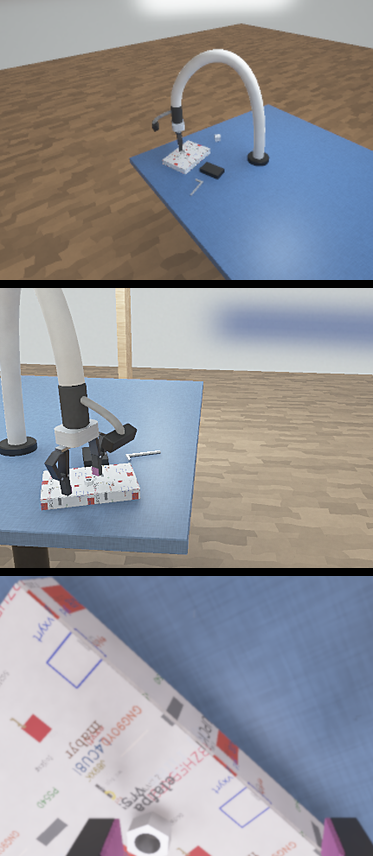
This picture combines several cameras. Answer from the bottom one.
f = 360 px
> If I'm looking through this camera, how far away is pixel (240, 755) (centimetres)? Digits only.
15
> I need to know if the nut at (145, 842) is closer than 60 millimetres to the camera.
no
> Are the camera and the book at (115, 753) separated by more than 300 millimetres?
no
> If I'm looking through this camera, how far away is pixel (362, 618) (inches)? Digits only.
5
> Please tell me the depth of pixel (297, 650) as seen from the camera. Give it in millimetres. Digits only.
135
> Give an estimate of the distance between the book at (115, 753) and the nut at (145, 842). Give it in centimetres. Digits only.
4
